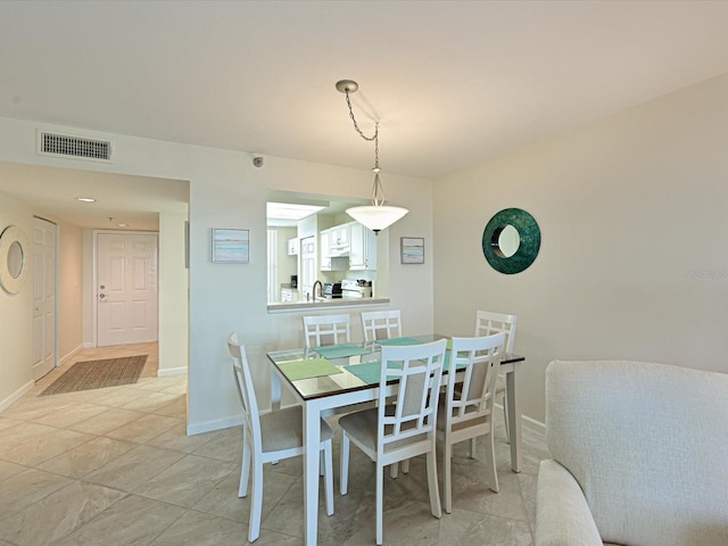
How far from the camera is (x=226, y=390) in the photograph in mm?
3051

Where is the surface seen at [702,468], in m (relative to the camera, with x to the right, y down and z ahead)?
(1.06, 0.61, 1.08)

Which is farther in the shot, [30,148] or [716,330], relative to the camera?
[30,148]

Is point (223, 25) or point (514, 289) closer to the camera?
point (223, 25)

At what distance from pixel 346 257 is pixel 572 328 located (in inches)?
133

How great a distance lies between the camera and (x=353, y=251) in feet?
15.8

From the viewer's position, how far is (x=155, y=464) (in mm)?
2439

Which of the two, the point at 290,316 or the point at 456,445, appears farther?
the point at 290,316

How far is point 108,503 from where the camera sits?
2.03 metres

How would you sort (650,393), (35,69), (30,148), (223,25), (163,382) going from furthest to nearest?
1. (163,382)
2. (30,148)
3. (35,69)
4. (223,25)
5. (650,393)

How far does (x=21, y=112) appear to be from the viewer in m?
2.27

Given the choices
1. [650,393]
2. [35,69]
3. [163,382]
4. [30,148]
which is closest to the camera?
[650,393]

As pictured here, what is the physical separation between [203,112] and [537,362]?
126 inches

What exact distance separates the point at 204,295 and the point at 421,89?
7.64 feet

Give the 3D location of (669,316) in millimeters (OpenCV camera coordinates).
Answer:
(1884, 270, 2129)

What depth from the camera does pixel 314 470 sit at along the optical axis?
1.66 m

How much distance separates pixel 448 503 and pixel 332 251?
4.03 m

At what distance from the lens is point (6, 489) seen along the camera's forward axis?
214cm

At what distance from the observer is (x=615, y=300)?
2.39m

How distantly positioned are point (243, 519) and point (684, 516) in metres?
1.95

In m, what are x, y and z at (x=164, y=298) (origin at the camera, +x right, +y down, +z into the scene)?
(-2.56, 0.33, 4.43)

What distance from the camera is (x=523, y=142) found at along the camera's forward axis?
9.57ft

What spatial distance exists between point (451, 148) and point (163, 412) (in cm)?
364
